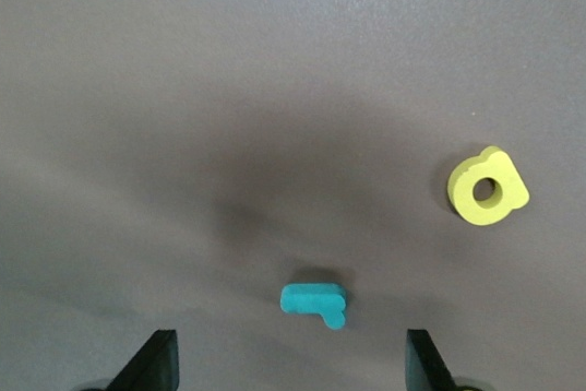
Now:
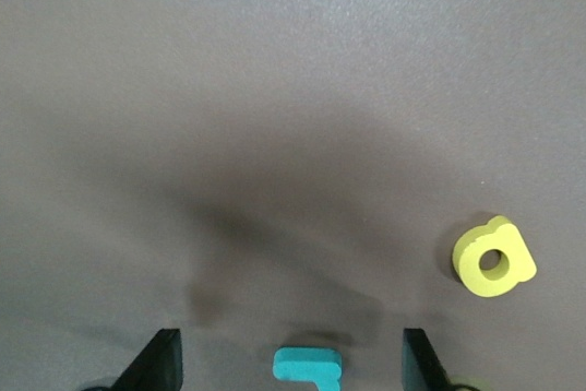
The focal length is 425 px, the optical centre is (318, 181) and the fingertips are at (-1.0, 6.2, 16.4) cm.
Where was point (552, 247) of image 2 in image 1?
[545, 174]
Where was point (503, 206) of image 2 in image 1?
[495, 136]
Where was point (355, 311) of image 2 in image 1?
[356, 246]
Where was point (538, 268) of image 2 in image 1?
[531, 195]
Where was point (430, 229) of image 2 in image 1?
[425, 163]
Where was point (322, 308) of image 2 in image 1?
[324, 244]
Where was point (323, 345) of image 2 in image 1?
[328, 280]
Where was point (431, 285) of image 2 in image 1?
[427, 222]
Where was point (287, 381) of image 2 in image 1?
[294, 314]
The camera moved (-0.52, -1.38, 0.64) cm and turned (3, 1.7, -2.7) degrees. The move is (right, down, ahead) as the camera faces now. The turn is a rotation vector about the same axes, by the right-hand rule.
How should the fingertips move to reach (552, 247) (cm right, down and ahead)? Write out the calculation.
Same point in image 1: (545, 174)
Lens distortion: small
With the camera's turn undone = (545, 174) rotated by (-3, -1.7, 2.7) degrees = (529, 206)
Disparity in y = 206 - 247 = -41 px
Pixels from centre = 206 - 181 = 25 px
Depth = (focal length * move down - pixels from centre * move ahead) / disparity = (425 * (-1.38) - 25 * 0.64) / (-41) = (-586.5 - 16) / (-41) = -602.5 / (-41) = 14.7 cm
Right of the camera = (x - centre x) * depth / focal length = (552 - 318) * 14.7 / 425 = 8.1 cm
Down from the camera = (y - centre y) * depth / focal length = (247 - 181) * 14.7 / 425 = 2.3 cm
From the fingertips = (right, down, depth) - fingertips = (8.1, 2.3, 14.7) - (-1.0, 6.2, 16.4) = (9.1, -3.9, -1.7) cm
Between the fingers? no
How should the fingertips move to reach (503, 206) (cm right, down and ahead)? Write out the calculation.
Same point in image 1: (495, 136)
Lens distortion: small
With the camera's turn undone = (495, 136) rotated by (-3, -1.7, 2.7) degrees = (481, 167)
Disparity in y = 167 - 206 = -39 px
Pixels from centre = 167 - 181 = -14 px
Depth = (focal length * move down - pixels from centre * move ahead) / disparity = (425 * (-1.38) - (-14) * 0.64) / (-39) = (-586.5 - (-8.96)) / (-39) = -577.54 / (-39) = 14.8 cm
Right of the camera = (x - centre x) * depth / focal length = (503 - 318) * 14.8 / 425 = 6.4 cm
Down from the camera = (y - centre y) * depth / focal length = (206 - 181) * 14.8 / 425 = 0.9 cm
From the fingertips = (right, down, depth) - fingertips = (6.4, 0.9, 14.8) - (-1.0, 6.2, 16.4) = (7.4, -5.3, -1.6) cm
Between the fingers? no
